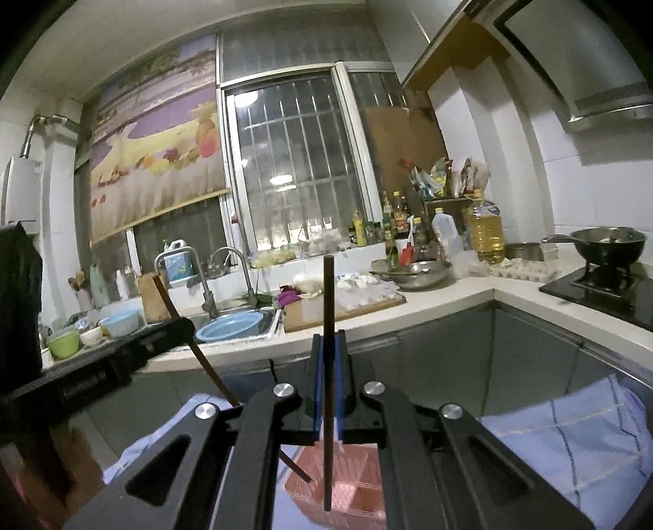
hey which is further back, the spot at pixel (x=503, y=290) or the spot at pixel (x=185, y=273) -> The spot at pixel (x=185, y=273).
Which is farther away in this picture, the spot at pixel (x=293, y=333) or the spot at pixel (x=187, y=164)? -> The spot at pixel (x=187, y=164).
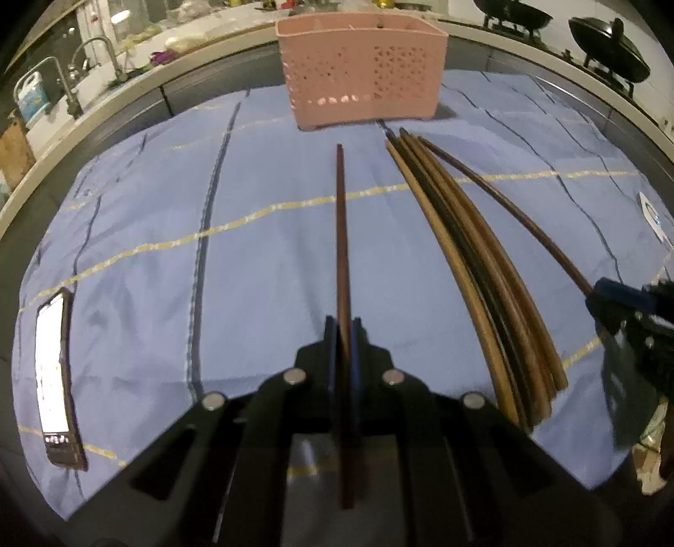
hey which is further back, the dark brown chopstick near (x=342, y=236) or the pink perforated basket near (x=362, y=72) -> The pink perforated basket.
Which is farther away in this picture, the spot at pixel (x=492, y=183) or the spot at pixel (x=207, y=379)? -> The spot at pixel (x=492, y=183).
